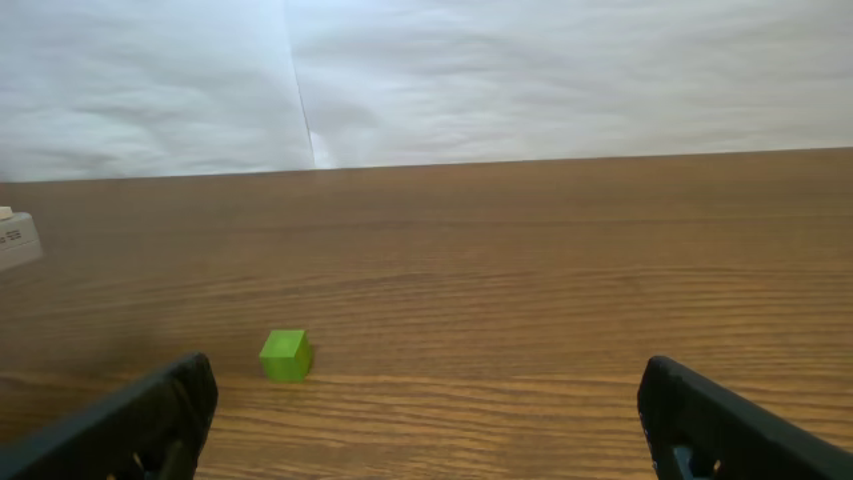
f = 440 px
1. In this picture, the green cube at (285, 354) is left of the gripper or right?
Left.
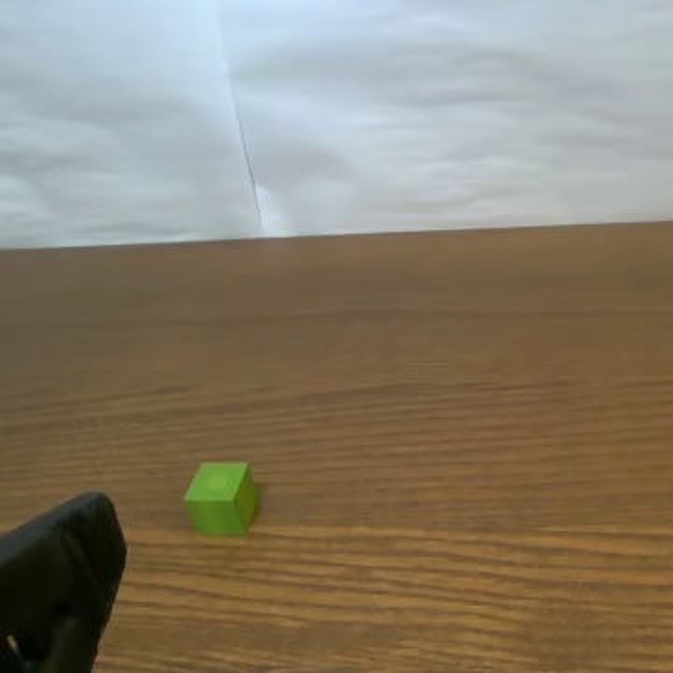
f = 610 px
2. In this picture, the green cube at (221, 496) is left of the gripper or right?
Left.
